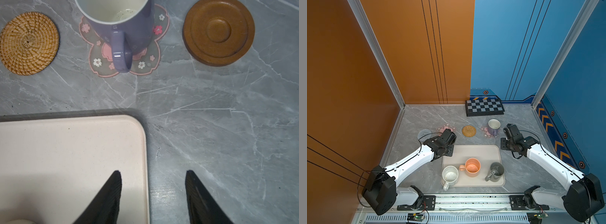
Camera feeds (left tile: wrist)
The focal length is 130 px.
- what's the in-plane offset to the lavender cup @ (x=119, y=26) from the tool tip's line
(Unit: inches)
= left: 1.3 / up: 3.5
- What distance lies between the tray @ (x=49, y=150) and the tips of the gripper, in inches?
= 8.0
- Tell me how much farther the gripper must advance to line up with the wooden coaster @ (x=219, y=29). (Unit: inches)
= 7.0
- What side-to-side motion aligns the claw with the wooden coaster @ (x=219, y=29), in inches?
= right: 4.3
